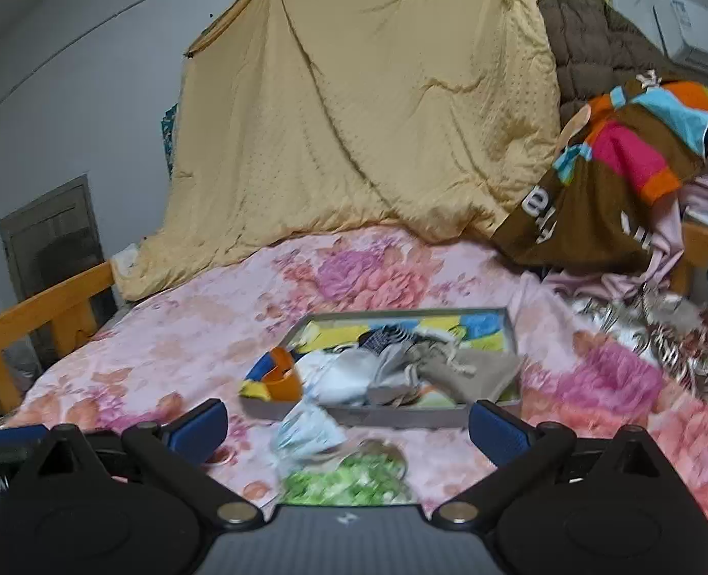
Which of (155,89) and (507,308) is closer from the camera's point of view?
(507,308)

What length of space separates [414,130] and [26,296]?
224.8cm

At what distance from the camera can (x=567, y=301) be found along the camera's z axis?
554mm

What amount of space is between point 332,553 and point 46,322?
2.532ft

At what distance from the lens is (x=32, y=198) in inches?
55.91

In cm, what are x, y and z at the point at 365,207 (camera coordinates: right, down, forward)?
(2.6, -18.0, 83.7)

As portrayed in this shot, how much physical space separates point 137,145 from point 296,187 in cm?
90.1

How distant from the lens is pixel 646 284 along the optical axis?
0.425 meters

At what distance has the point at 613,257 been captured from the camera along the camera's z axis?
45.3 cm

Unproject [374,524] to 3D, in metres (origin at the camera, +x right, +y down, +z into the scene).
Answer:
(0.003, 0.037, 0.051)

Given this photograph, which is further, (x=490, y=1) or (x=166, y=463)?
(x=490, y=1)

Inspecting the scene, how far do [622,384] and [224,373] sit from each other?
1.742ft

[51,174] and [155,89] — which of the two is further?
[51,174]

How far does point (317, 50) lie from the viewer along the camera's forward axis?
99.7cm

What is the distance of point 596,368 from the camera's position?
377 millimetres

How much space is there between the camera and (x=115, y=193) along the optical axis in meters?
1.366

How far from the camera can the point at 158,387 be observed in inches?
18.26

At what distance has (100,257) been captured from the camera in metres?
1.468

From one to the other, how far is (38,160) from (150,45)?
868 mm

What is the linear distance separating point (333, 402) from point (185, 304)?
39.7 cm

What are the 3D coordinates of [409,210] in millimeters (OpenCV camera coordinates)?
(114, -160, 771)

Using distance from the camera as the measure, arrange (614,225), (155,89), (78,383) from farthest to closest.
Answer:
1. (155,89)
2. (614,225)
3. (78,383)

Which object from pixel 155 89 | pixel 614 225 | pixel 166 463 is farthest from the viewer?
pixel 155 89
